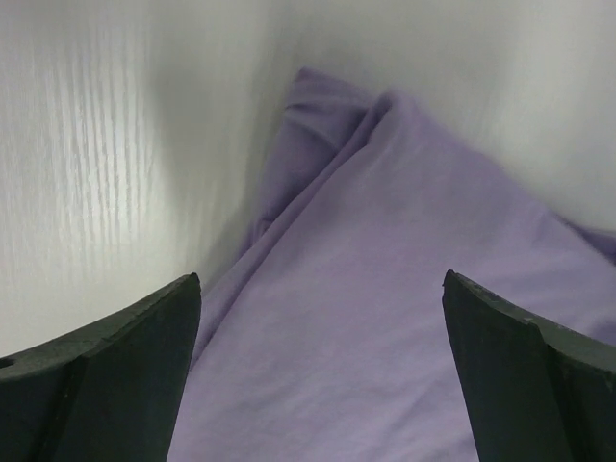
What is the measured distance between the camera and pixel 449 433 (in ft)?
0.95

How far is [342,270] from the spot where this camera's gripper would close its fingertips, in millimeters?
71

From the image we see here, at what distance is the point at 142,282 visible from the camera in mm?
201

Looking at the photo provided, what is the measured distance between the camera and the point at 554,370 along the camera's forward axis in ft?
0.24

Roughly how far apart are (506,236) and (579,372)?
0.586 feet

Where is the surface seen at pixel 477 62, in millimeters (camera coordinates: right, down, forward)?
(79, -78, 189)

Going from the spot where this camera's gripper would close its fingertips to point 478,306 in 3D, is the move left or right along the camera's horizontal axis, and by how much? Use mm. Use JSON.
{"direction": "right", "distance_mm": 42}

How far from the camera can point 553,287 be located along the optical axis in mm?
254

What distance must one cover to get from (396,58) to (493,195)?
9.2 cm

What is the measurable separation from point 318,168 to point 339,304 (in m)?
0.08

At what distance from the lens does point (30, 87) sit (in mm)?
159

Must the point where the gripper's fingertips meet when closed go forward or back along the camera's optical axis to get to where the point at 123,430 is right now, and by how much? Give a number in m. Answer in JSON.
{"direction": "back", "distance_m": 0.057}

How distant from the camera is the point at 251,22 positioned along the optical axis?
16.5 cm

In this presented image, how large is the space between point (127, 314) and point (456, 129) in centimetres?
16.7

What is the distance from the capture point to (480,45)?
18.6cm

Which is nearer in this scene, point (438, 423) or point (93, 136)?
point (93, 136)

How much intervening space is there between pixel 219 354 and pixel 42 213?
106mm

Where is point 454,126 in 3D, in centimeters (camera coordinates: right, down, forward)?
(7.2, -5.1, 20.0)

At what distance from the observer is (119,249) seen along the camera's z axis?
0.630 ft

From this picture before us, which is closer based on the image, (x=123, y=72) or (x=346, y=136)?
(x=123, y=72)

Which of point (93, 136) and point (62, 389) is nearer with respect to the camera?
point (62, 389)

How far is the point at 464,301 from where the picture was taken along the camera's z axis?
12.3cm

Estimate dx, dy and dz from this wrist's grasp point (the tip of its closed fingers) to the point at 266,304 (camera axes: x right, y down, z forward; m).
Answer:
(-0.026, 0.019, 0.065)

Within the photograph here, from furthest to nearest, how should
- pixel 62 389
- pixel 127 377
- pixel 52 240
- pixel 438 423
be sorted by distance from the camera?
pixel 438 423, pixel 52 240, pixel 127 377, pixel 62 389

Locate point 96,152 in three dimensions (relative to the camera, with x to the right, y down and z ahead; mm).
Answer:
(-86, -32, 173)

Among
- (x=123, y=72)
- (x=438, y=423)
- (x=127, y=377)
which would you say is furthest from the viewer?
(x=438, y=423)

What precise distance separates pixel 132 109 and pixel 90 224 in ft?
0.18
